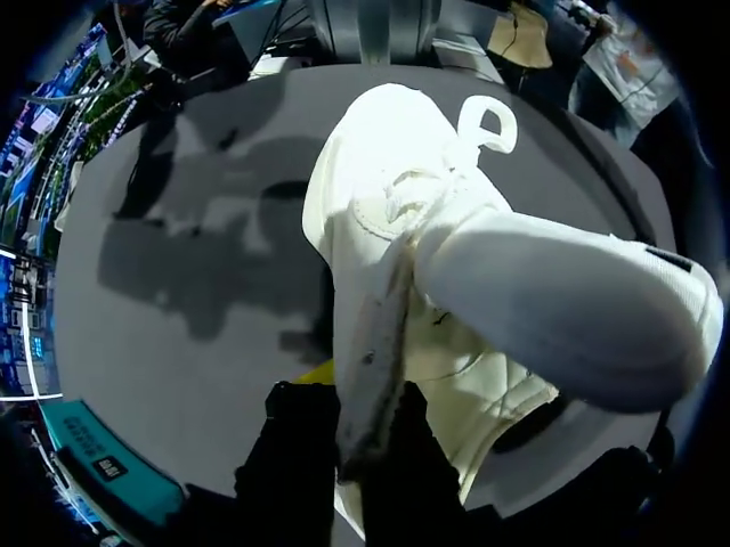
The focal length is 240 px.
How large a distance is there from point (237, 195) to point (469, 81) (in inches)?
13.08

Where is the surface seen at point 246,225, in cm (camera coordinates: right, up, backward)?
(-10.5, 4.6, -21.0)

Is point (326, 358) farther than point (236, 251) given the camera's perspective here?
No

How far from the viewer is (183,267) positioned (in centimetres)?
20.9

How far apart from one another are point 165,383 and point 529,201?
44.6cm

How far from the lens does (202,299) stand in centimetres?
20.2

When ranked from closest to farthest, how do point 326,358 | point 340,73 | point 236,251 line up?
point 326,358 → point 236,251 → point 340,73

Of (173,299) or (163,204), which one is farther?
(163,204)

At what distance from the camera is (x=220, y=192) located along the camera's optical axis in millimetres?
220

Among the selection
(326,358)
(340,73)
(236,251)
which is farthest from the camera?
(340,73)

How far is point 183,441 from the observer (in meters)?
0.177

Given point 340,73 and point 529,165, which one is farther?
point 340,73

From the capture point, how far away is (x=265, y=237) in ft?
0.679

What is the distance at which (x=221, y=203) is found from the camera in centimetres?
21.7

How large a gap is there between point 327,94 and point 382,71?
85 mm

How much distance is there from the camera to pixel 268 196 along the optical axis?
0.214 meters

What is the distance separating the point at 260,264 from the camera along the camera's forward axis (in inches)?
8.00

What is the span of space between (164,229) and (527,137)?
1.502ft

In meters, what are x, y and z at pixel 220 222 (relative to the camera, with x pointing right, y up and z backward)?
(-0.138, 0.051, -0.213)

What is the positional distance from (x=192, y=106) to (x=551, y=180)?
531 mm

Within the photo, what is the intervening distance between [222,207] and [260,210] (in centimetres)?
4.8

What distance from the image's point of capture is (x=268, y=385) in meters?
0.185

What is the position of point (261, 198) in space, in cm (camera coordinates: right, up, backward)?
(-9.2, 7.2, -21.4)
